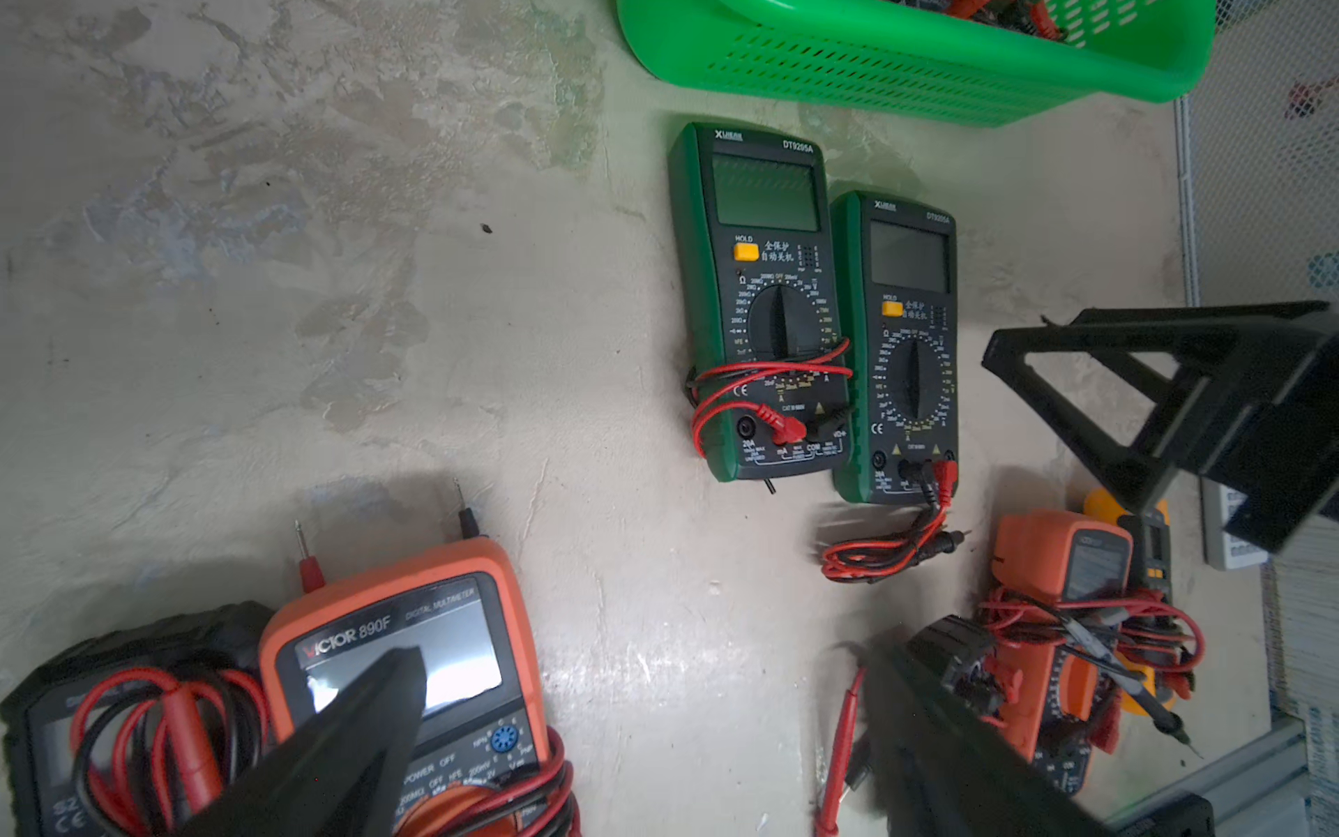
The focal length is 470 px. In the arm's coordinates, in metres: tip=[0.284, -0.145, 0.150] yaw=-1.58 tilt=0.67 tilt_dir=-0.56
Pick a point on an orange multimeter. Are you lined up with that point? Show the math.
Orange multimeter: pixel (443, 605)
Going straight down, the gripper lands at: (544, 551)
Gap right in the picture ≈ -0.041 m
Gap up in the picture ≈ -0.006 m
Picture right, in the arm's axes = (cos(yaw), sin(yaw)) = (cos(-1.58), sin(-1.58)) = (-0.009, -1.000)
Picture up, in the arm's axes = (-sin(yaw), cos(yaw)) = (1.000, -0.009)
Move = gap right * picture right + gap up * picture up = -0.041 * (-0.009, -1.000) + (-0.006) * (1.000, -0.009) = (-0.006, 0.041) m
New position = tip + move = (0.284, -0.145) + (-0.006, 0.041) = (0.278, -0.104) m
Distance to move = sqrt((-0.006)^2 + 0.041^2) = 0.041 m
Lined up (within 0.02 m)? 0.041 >= 0.02, so no
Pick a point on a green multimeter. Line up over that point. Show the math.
Green multimeter: pixel (895, 239)
Going straight down, the gripper lands at: (544, 551)
Gap right in the picture ≈ 0.191 m
Gap up in the picture ≈ 0.157 m
Picture right, in the arm's axes = (cos(yaw), sin(yaw)) = (cos(-1.58), sin(-1.58)) = (-0.009, -1.000)
Picture up, in the arm's axes = (-sin(yaw), cos(yaw)) = (1.000, -0.009)
Move = gap right * picture right + gap up * picture up = 0.191 * (-0.009, -1.000) + 0.157 * (1.000, -0.009) = (0.155, -0.192) m
New position = tip + move = (0.284, -0.145) + (0.155, -0.192) = (0.439, -0.337) m
Distance to move = sqrt(0.155^2 + (-0.192)^2) = 0.247 m
Already lined up (within 0.02 m)? 0.247 >= 0.02, so no
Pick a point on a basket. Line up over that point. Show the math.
Basket: pixel (769, 44)
Going straight down, the gripper lands at: (544, 551)
Gap right in the picture ≈ 0.085 m
Gap up in the picture ≈ 0.212 m
Picture right, in the arm's axes = (cos(yaw), sin(yaw)) = (cos(-1.58), sin(-1.58)) = (-0.009, -1.000)
Picture up, in the arm's axes = (-sin(yaw), cos(yaw)) = (1.000, -0.009)
Move = gap right * picture right + gap up * picture up = 0.085 * (-0.009, -1.000) + 0.212 * (1.000, -0.009) = (0.211, -0.087) m
New position = tip + move = (0.284, -0.145) + (0.211, -0.087) = (0.495, -0.232) m
Distance to move = sqrt(0.211^2 + (-0.087)^2) = 0.228 m
Already lined up (within 0.02 m)? 0.228 >= 0.02, so no
